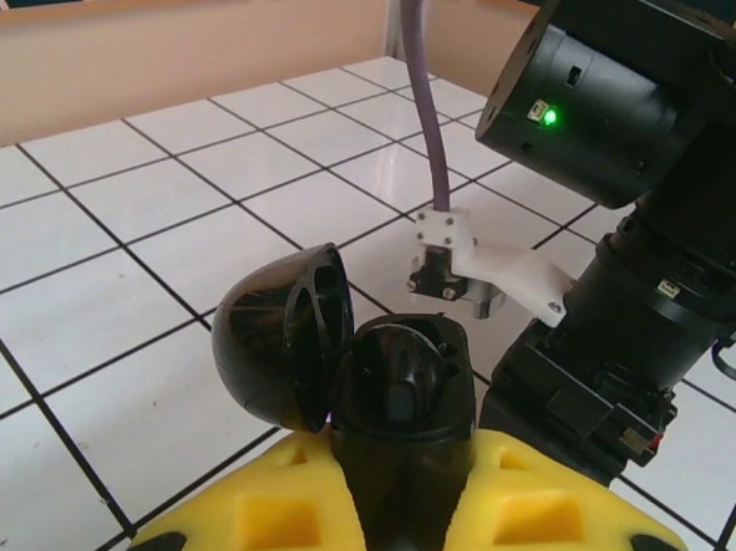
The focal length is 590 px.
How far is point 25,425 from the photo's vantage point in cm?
30.6

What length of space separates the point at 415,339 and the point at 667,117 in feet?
0.479

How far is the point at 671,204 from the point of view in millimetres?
205

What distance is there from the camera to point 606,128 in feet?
0.611

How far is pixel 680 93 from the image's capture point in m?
0.181

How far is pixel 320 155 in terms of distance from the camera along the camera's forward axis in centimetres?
56.9

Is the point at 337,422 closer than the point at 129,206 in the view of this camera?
Yes

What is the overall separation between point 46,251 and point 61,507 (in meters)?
0.209

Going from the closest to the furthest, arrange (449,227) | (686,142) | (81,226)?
(686,142), (449,227), (81,226)

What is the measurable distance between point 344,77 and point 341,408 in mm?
712

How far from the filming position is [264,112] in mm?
634

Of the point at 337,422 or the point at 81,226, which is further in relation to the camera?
the point at 81,226

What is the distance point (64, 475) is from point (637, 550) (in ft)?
0.964

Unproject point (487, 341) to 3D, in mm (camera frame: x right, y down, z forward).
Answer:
(79, 43, 386)

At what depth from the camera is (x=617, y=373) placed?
0.228m

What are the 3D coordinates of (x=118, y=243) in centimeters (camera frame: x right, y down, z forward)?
(-18.4, -2.4, 43.3)

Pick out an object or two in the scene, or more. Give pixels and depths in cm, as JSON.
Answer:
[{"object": "case", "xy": [397, 395], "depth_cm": 7.8}]

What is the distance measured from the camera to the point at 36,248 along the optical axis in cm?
41.8
